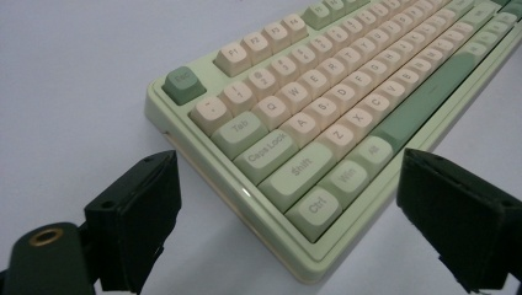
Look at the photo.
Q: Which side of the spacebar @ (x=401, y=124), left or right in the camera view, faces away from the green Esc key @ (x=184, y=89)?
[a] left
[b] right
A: [b] right
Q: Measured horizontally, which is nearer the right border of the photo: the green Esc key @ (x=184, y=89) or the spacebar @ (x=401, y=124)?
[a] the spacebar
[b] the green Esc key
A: [a] the spacebar
